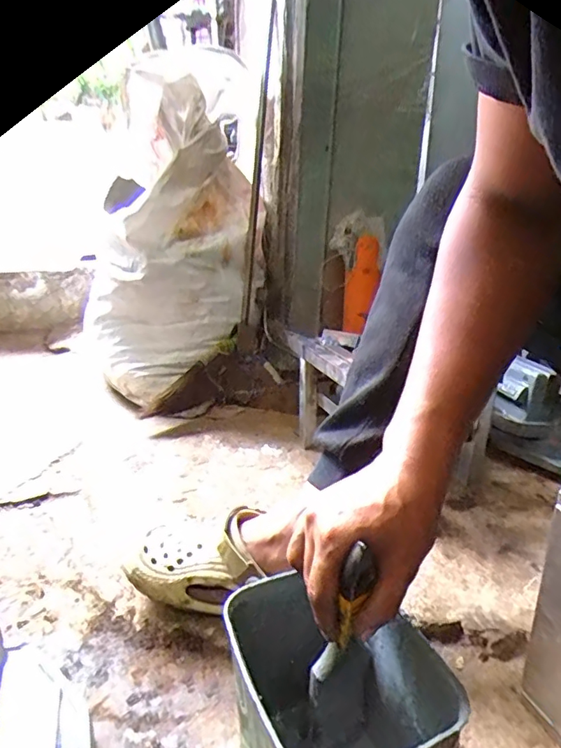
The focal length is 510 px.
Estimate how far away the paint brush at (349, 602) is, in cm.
34.4
